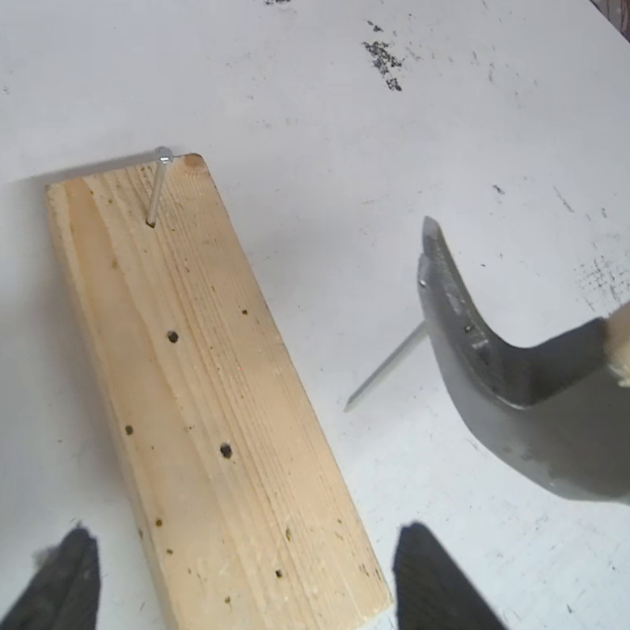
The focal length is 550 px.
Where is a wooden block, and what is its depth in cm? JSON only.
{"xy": [267, 572], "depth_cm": 19.8}
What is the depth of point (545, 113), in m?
0.44
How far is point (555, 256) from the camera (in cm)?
36.7
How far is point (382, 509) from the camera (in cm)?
25.9
